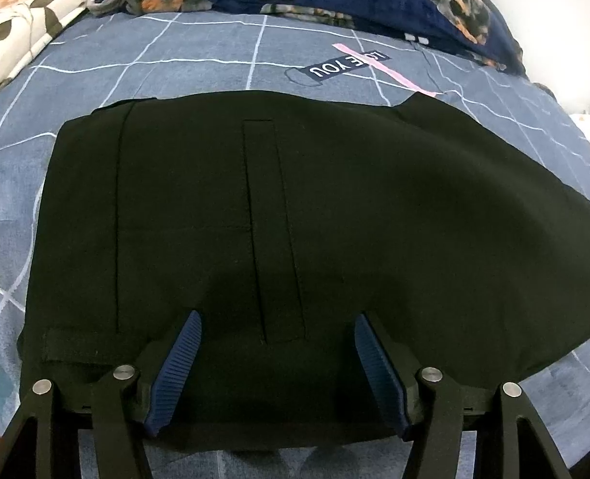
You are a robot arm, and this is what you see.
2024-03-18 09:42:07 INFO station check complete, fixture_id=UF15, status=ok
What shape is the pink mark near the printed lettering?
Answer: It is a long, thin strip.
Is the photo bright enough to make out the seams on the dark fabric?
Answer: Yes, the lighting is good enough to see the seams.
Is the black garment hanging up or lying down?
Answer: The black garment is lying down.
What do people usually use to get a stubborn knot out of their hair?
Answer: A comb or brush
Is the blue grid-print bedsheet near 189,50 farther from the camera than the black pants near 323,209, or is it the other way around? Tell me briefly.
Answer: The blue grid-print bedsheet, I'd say.
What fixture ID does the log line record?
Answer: The log line records the fixture ID UF15.
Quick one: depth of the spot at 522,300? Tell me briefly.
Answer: Close to 0.140 meters.
